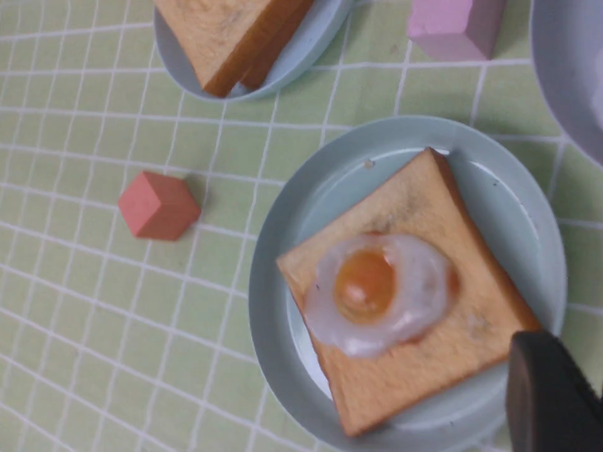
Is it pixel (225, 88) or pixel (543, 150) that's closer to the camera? pixel (543, 150)
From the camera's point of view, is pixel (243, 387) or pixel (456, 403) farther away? pixel (243, 387)
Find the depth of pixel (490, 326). 25.4 centimetres
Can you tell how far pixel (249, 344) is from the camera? 37.2 centimetres
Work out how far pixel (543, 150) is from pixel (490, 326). 8.9 centimetres
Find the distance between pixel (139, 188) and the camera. 40.6 centimetres
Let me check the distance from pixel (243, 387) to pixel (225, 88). 19.6 centimetres
